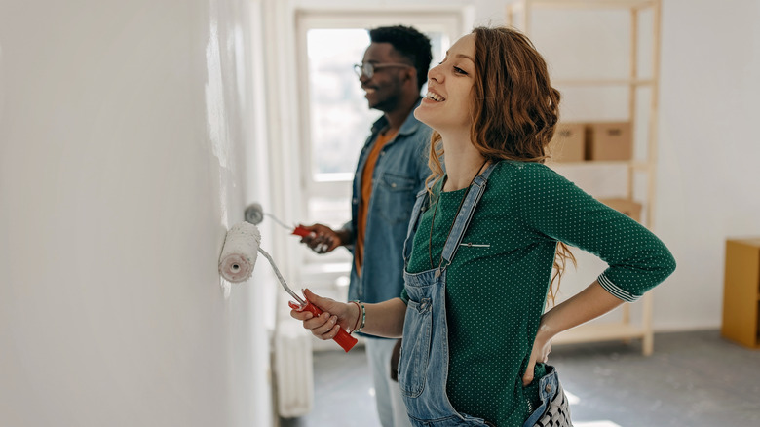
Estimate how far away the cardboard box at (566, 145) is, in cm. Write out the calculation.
Opposite edges: (567, 122), (567, 163)
True size ≈ 21.9 cm
Apparent size = 163 − 122 = 41 px
Focal length ≈ 600 px
Depth = focal length × true size ÷ apparent size = 600 × 21.9 ÷ 41 = 320.5 cm
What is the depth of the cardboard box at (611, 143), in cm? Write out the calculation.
Opposite edges: (585, 140), (632, 140)
True size ≈ 26.1 cm
Apparent size = 632 − 585 = 47 px
Depth = focal length × true size ÷ apparent size = 600 × 26.1 ÷ 47 = 333.2 cm
